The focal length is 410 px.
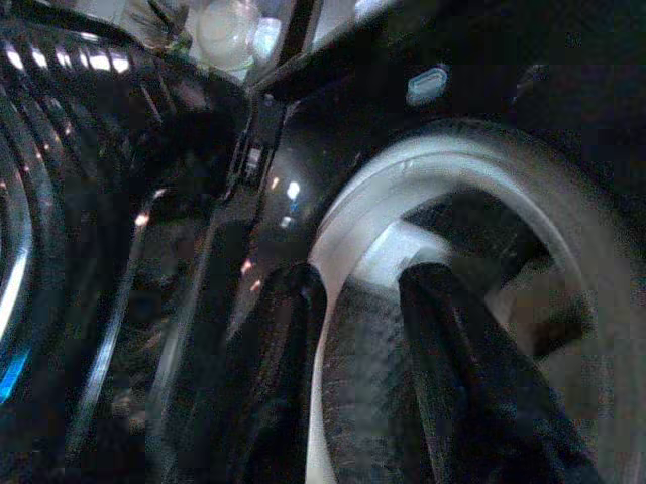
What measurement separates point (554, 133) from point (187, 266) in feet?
1.110

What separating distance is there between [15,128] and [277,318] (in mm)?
364

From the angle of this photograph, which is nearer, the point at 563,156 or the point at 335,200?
the point at 563,156

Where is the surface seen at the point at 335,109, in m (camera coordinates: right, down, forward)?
(0.010, -0.139, 0.417)

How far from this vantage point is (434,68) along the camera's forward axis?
32.8 cm

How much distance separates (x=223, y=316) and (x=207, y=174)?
0.483 feet

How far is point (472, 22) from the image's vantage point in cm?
29.4

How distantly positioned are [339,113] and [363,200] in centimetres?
10.5

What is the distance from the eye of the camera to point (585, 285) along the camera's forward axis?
254mm

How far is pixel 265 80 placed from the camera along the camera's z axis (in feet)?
1.416

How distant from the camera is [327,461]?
1.827ft

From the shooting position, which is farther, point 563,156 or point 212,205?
point 212,205

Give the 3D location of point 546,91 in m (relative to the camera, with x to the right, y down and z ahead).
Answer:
(0.148, -0.103, 0.270)

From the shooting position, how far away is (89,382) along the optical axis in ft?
1.211

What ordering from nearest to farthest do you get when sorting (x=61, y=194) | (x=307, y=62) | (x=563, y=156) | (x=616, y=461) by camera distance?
(x=616, y=461)
(x=563, y=156)
(x=61, y=194)
(x=307, y=62)

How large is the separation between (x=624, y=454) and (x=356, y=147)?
321mm

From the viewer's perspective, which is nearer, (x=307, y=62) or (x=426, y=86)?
(x=426, y=86)

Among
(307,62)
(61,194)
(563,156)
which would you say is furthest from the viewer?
(307,62)

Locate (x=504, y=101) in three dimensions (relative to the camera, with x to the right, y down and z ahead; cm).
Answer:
(13.0, -10.5, 29.4)

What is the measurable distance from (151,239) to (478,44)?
33.9cm

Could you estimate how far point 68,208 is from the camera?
340 millimetres

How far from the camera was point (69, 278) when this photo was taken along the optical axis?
0.348 m

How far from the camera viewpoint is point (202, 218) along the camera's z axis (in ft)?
1.379
